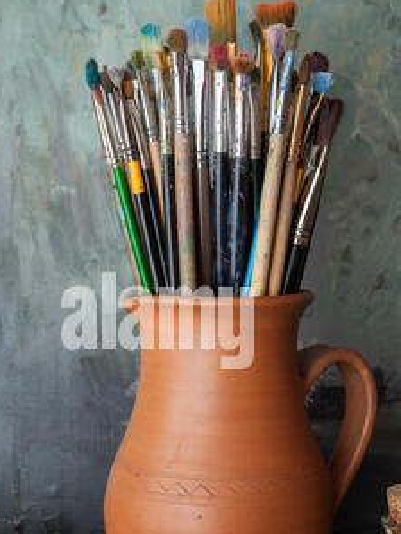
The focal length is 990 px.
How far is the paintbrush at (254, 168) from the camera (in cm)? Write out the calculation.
Edges: (257, 69), (249, 292)
True span parallel to the image plane ≈ 14.3 cm
Apparent span = √((257 - 249)² + (292 - 69)²) = 223 px
Depth = focal length · true span / apparent span = 990 · 14.3 / 223 = 63.5 cm
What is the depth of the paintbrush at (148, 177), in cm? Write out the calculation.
Edges: (124, 72), (168, 271)
True span parallel to the image plane ≈ 13.5 cm
Apparent span = √((168 - 124)² + (271 - 72)²) = 204 px
Depth = focal length · true span / apparent span = 990 · 13.5 / 204 = 65.5 cm
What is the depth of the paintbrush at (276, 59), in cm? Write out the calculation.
Edges: (280, 23), (268, 132)
True span parallel to the image plane ≈ 6.9 cm
Apparent span = √((280 - 268)² + (132 - 23)²) = 110 px
Depth = focal length · true span / apparent span = 990 · 6.9 / 110 = 62.1 cm
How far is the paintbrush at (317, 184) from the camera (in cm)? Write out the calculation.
Edges: (335, 97), (287, 294)
True span parallel to the image plane ≈ 13.2 cm
Apparent span = √((335 - 287)² + (294 - 97)²) = 203 px
Depth = focal length · true span / apparent span = 990 · 13.2 / 203 = 64.4 cm
